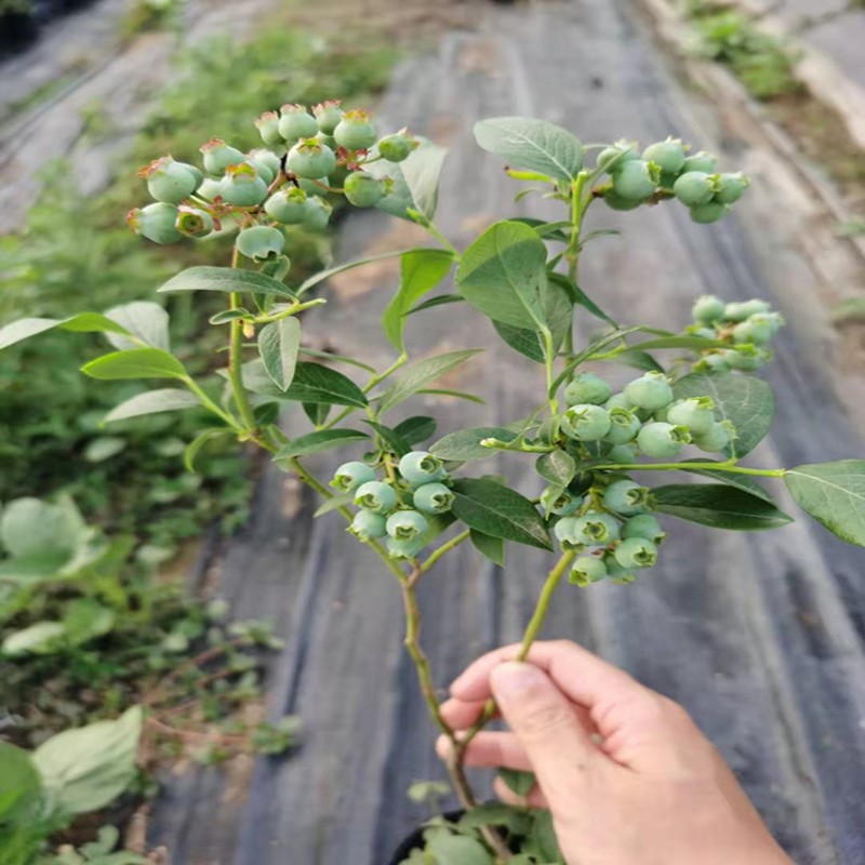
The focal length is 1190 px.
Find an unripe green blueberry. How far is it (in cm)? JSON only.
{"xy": [156, 222], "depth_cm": 42.1}
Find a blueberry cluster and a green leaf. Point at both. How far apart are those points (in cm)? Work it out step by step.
Blueberry cluster: at (668, 178), depth ≈ 46.9 cm
Green leaf: at (225, 281), depth ≈ 42.0 cm
Gap across the image ≈ 17.2 cm
Depth gap = 46.9 - 42.0 = 4.9 cm
Straight-line distance = √(gap across the image² + depth gap²) = √(17.2² + 4.9²) = 17.9 cm
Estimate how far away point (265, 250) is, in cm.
42.3
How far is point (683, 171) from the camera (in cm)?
46.6
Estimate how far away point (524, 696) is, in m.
0.600
